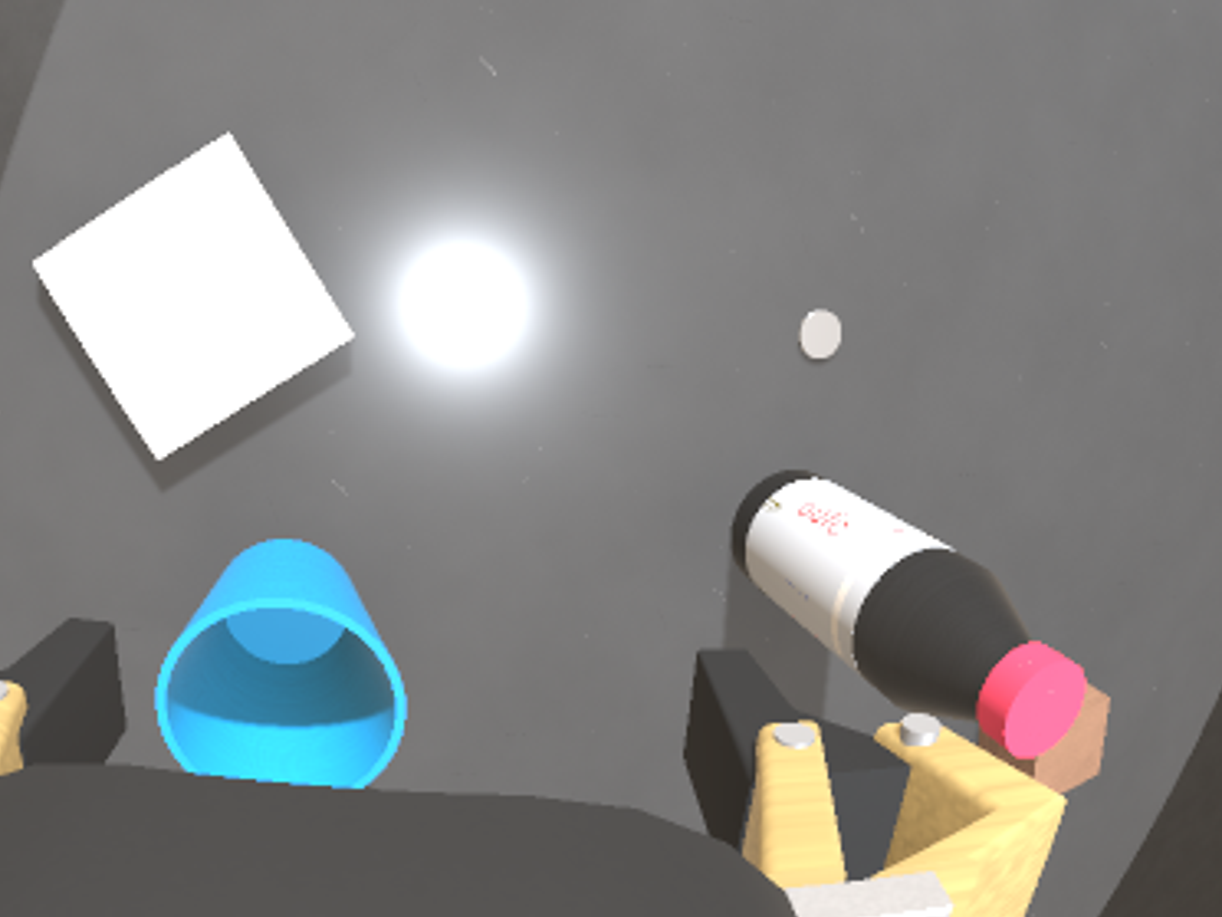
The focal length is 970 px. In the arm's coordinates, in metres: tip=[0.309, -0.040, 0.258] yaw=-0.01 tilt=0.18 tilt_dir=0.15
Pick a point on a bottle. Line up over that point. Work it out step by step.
Bottle: pixel (905, 612)
Going straight down, the gripper lands at: (345, 387)
Gap right in the image ≈ 0.157 m
Gap up in the image ≈ -0.046 m
Image right, in the arm's axes = (cos(yaw), sin(yaw)) = (cos(-0.01), sin(-0.01)) = (1.000, -0.010)
Image up, in the arm's axes = (-sin(yaw), cos(yaw)) = (0.010, 1.000)
Move = gap right * image right + gap up * image up = 0.157 * (1.000, -0.010) + (-0.046) * (0.010, 1.000) = (0.157, -0.048) m
Goal = tip + move = (0.309, -0.040) + (0.157, -0.048) = (0.466, -0.088) m
Length of the move = sqrt(0.157^2 + (-0.048)^2) = 0.164 m
Already lined up (within 0.02 m)? 0.164 >= 0.02, so no
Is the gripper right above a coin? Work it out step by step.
Coin: pixel (819, 333)
Going straight down, the gripper lands at: (345, 387)
Gap right in the image ≈ 0.184 m
Gap up in the image ≈ 0.022 m
Image right, in the arm's axes = (cos(yaw), sin(yaw)) = (cos(-0.01), sin(-0.01)) = (1.000, -0.010)
Image up, in the arm's axes = (-sin(yaw), cos(yaw)) = (0.010, 1.000)
Move = gap right * image right + gap up * image up = 0.184 * (1.000, -0.010) + 0.022 * (0.010, 1.000) = (0.184, 0.020) m
Goal = tip + move = (0.309, -0.040) + (0.184, 0.020) = (0.493, -0.020) m
Length of the move = sqrt(0.184^2 + 0.020^2) = 0.185 m
Lined up (within 0.02 m)? 0.185 >= 0.02, so no
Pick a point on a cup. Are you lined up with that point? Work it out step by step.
Cup: pixel (284, 675)
Going straight down, the gripper lands at: (345, 387)
Gap right in the image ≈ -0.024 m
Gap up in the image ≈ -0.107 m
Image right, in the arm's axes = (cos(yaw), sin(yaw)) = (cos(-0.01), sin(-0.01)) = (1.000, -0.010)
Image up, in the arm's axes = (-sin(yaw), cos(yaw)) = (0.010, 1.000)
Move = gap right * image right + gap up * image up = -0.024 * (1.000, -0.010) + (-0.107) * (0.010, 1.000) = (-0.025, -0.107) m
Goal = tip + move = (0.309, -0.040) + (-0.025, -0.107) = (0.284, -0.147) m
Length of the move = sqrt((-0.025)^2 + (-0.107)^2) = 0.110 m
Lined up (within 0.02 m)? 0.110 >= 0.02, so no
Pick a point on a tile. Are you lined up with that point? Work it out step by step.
Tile: pixel (192, 297)
Going straight down, the gripper lands at: (345, 387)
Gap right in the image ≈ -0.053 m
Gap up in the image ≈ 0.032 m
Image right, in the arm's axes = (cos(yaw), sin(yaw)) = (cos(-0.01), sin(-0.01)) = (1.000, -0.010)
Image up, in the arm's axes = (-sin(yaw), cos(yaw)) = (0.010, 1.000)
Move = gap right * image right + gap up * image up = -0.053 * (1.000, -0.010) + 0.032 * (0.010, 1.000) = (-0.053, 0.033) m
Goal = tip + move = (0.309, -0.040) + (-0.053, 0.033) = (0.256, -0.007) m
Length of the move = sqrt((-0.053)^2 + 0.033^2) = 0.062 m
Lined up (within 0.02 m)? 0.062 >= 0.02, so no
